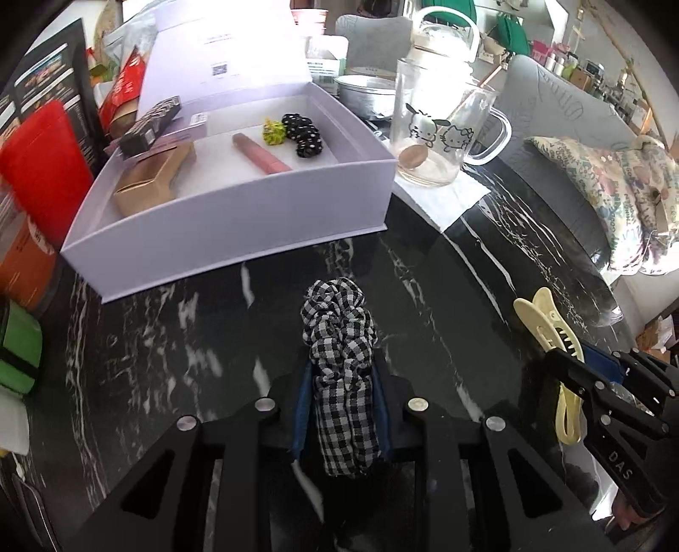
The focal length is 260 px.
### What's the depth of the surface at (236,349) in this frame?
About 13.1 centimeters.

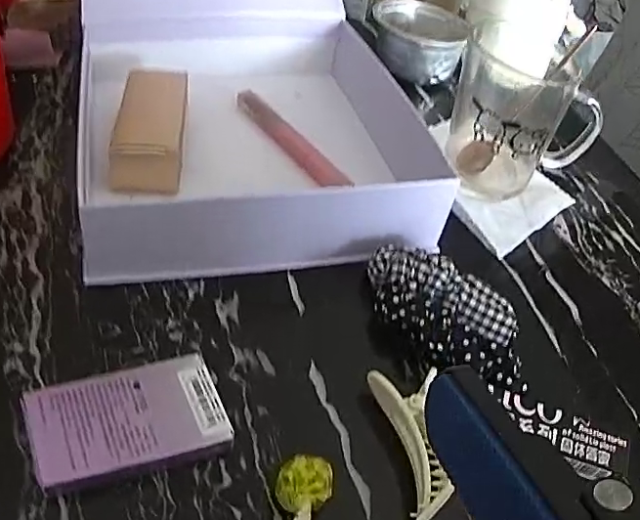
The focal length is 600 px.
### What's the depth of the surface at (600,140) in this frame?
About 53.6 centimeters.

